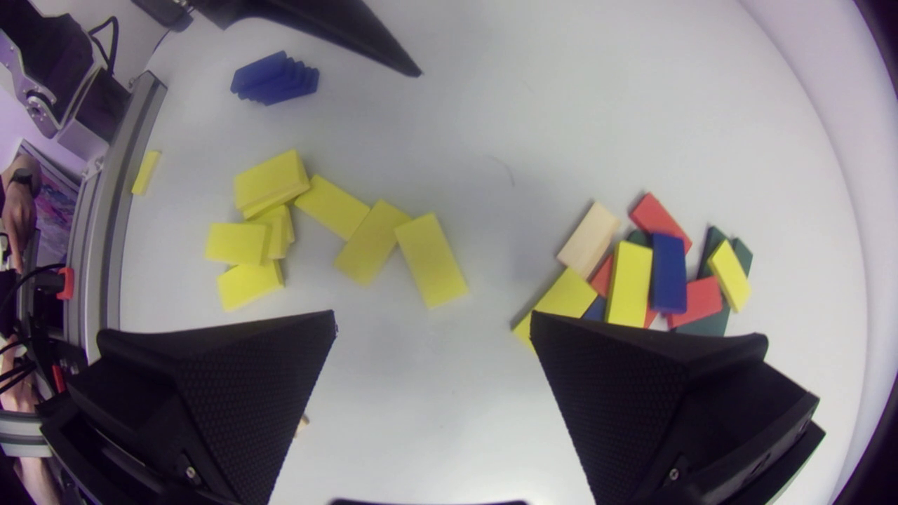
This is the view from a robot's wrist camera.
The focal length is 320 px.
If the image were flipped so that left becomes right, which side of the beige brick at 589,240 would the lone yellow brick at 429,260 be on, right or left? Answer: right
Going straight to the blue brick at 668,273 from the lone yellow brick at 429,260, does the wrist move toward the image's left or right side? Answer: right
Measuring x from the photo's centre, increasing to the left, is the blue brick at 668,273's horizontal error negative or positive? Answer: negative
